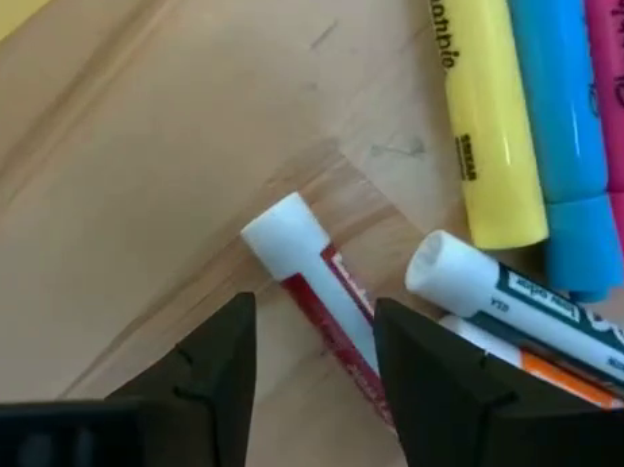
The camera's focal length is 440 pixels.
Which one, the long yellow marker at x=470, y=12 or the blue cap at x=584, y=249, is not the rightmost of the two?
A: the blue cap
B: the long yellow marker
B: the long yellow marker
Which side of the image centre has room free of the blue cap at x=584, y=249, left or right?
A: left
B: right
A: left
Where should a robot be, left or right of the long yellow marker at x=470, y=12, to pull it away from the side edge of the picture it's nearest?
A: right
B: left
B: left
